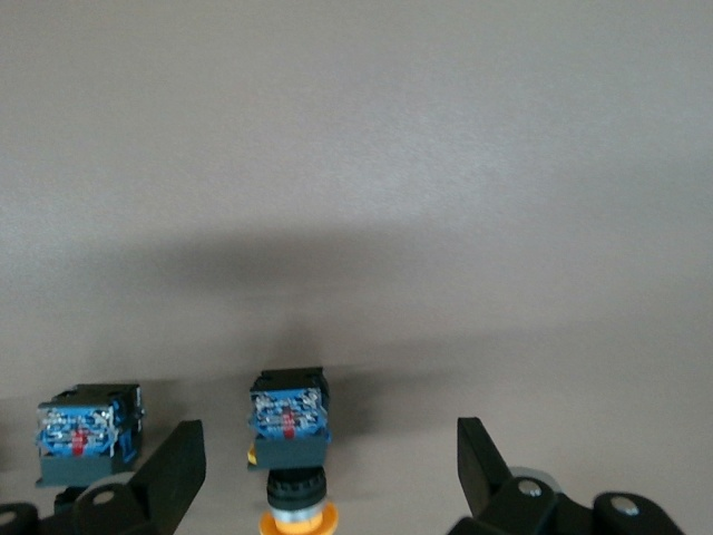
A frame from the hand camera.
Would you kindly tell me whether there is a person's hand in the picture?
No, there isn't.

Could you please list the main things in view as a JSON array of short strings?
["blue and black block-shaped part", "blue and black block-shaped part with an orange-yellow cap", "black gripper fingers", "pale grey surface"]

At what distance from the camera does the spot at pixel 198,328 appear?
0.221 m

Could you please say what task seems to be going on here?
A robot gripper seems to be approaching small parts on a pale surface, perhaps to pick one up.

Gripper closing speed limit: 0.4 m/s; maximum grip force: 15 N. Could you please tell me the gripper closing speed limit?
0.4 m/s

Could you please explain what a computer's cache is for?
A cache keeps frequently used data close at hand so it can be reached more quickly.

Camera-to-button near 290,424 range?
0.201 m

